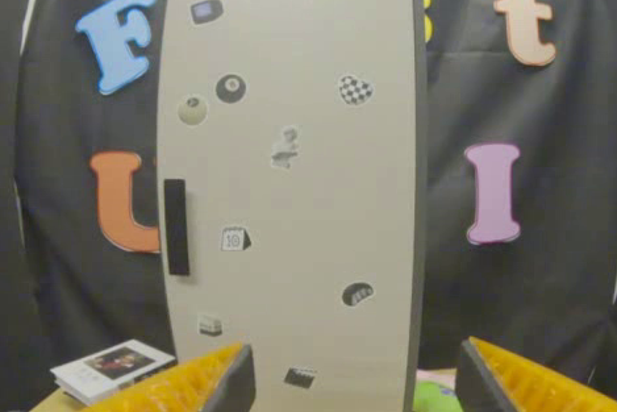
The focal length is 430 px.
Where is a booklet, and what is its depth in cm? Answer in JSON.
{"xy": [111, 370], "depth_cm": 73.3}
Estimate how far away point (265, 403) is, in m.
0.630
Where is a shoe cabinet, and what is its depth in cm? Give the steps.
Location: (290, 198)
Endpoints: (156, 187), (424, 196)
Size in the image = √((424 - 156)² + (196 - 187)²) = 268 px
Real size ≈ 39.4 cm
Distance = focal length × real size / size in the image = 430 × 39.4 / 268 = 63.2 cm
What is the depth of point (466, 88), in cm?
119.0
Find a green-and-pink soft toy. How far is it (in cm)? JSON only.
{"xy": [437, 404], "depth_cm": 74.6}
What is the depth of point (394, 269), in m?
0.623
